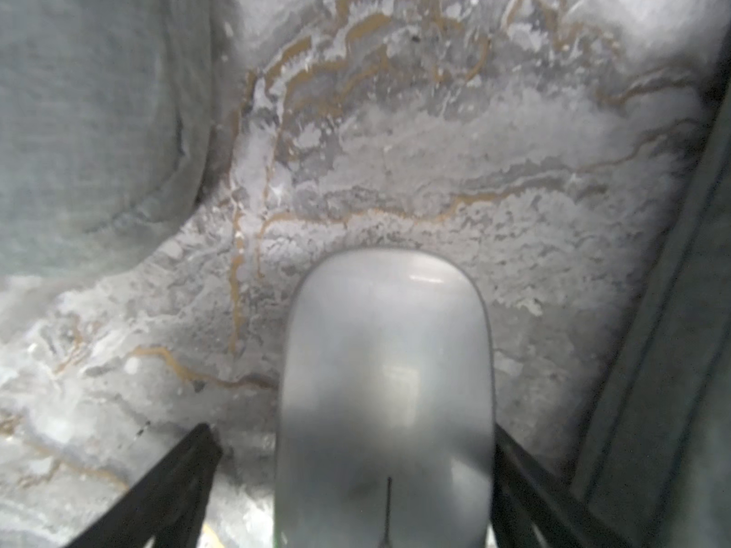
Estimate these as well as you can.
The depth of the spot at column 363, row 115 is 4 in.
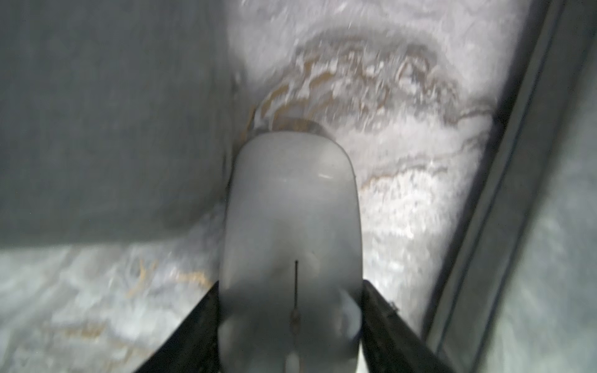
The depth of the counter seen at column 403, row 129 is 4 in.
